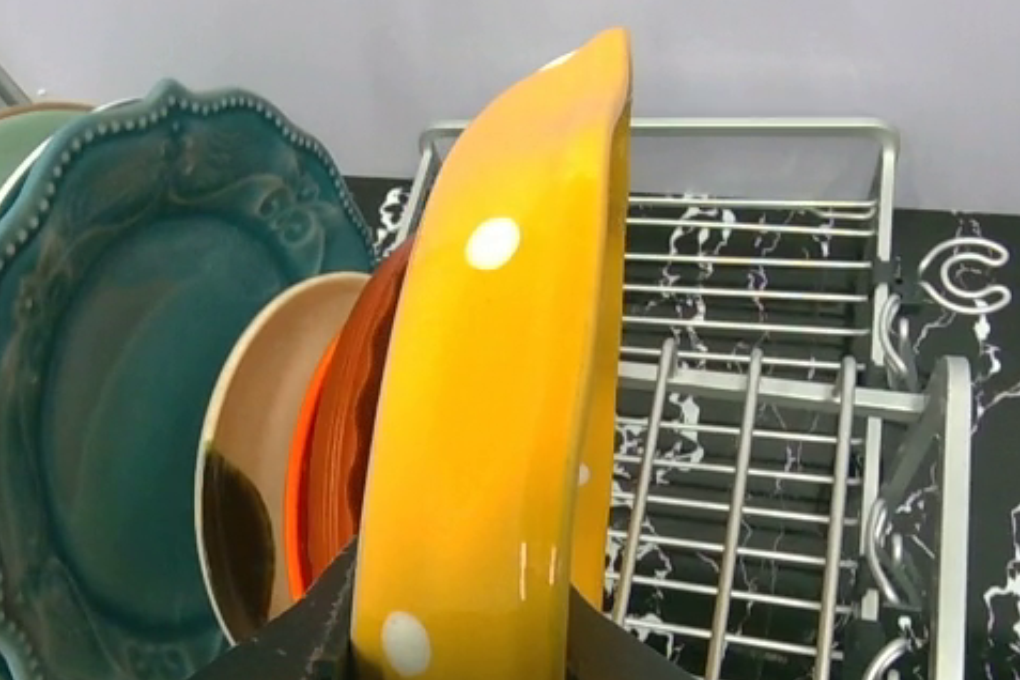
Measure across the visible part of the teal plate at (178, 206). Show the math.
Physical size ≈ 16.7 cm
Edges: (12, 677), (236, 90)
Size in the image = sqrt((236 - 12)^2 + (677 - 90)^2) = 628 px
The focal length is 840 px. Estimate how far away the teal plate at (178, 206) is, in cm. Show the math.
Distance = focal length * physical size / size in the image = 840 * 16.7 / 628 = 22.3 cm
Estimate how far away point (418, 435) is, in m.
0.093
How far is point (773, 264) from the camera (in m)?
0.554
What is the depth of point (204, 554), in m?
0.233
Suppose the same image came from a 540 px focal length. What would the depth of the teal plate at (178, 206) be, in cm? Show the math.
Distance = focal length * physical size / size in the image = 540 * 16.7 / 628 = 14.4 cm
